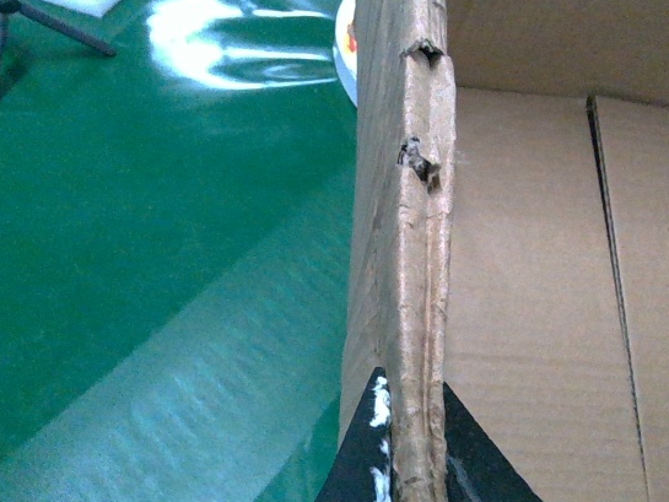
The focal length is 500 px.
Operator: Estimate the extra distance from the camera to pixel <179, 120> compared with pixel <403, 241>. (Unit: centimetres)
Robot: 50.4 cm.
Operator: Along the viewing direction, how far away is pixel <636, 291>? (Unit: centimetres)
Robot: 28.0 cm.
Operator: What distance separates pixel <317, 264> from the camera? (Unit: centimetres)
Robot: 47.2 cm.
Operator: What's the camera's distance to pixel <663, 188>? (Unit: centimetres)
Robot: 30.6 cm.
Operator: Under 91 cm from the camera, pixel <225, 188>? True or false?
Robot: True.
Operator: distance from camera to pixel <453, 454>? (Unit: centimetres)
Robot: 6.9 cm.
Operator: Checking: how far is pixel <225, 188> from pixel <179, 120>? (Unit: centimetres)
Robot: 12.2 cm.
